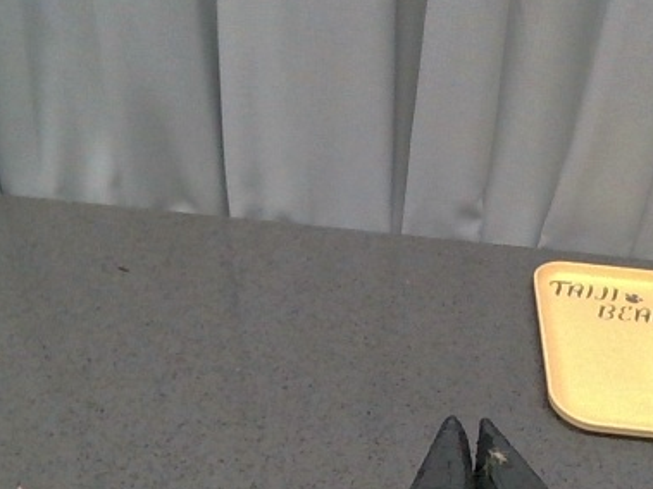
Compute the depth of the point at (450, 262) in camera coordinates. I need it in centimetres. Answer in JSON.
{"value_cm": 69.0}
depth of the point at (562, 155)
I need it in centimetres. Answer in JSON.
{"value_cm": 66.0}
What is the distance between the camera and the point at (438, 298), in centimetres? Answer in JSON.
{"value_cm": 63.1}
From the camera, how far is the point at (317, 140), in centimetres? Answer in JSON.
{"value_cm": 70.6}
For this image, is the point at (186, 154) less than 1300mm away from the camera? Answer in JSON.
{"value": true}
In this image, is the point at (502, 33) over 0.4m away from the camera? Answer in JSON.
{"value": true}
